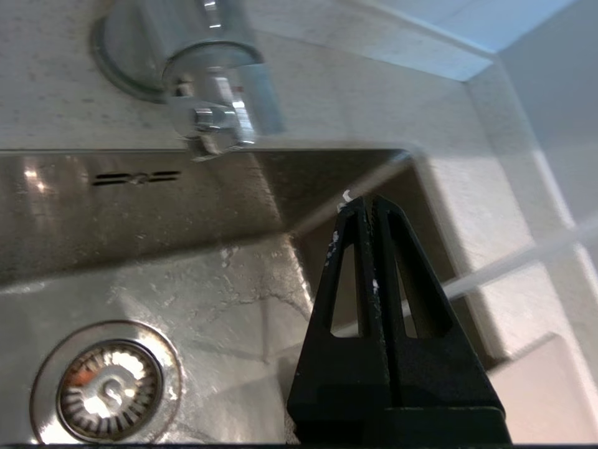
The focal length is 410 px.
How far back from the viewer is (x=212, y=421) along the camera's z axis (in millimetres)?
372

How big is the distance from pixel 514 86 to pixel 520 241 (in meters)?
0.158

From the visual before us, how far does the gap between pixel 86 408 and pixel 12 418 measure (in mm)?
47

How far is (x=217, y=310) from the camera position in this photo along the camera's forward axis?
0.415 meters

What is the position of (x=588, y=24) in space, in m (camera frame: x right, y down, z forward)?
(0.261, -0.180, 0.342)

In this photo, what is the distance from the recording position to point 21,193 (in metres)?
0.234

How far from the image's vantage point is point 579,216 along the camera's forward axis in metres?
0.364

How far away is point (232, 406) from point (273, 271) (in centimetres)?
14.4

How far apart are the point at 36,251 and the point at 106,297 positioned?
84 mm

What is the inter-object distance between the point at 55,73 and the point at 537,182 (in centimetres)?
39.5

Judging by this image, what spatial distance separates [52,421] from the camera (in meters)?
0.324

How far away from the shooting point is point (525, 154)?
0.385 meters

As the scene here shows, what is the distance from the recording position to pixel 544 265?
1.230ft

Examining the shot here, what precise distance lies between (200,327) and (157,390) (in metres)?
0.066

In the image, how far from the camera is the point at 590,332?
1.160 ft

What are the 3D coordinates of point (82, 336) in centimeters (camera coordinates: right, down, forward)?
(-18.1, 9.4, 35.5)

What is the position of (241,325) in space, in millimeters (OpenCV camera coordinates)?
(-58, 103, 420)

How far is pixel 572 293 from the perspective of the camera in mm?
361
